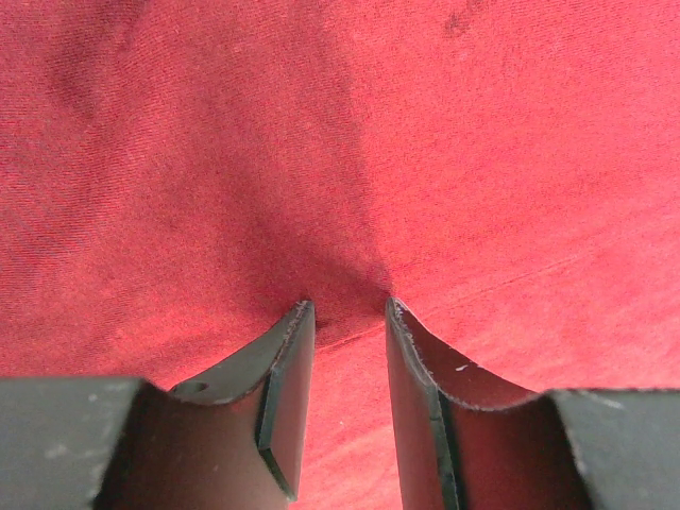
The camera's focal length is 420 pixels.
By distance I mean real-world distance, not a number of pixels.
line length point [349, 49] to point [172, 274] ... 8.8 cm
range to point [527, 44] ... 12.3 cm
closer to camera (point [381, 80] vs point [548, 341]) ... Point [381, 80]
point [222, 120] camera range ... 11.6 cm
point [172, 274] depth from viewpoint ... 13.5 cm
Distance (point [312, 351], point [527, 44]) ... 11.5 cm
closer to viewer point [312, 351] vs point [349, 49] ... Point [349, 49]
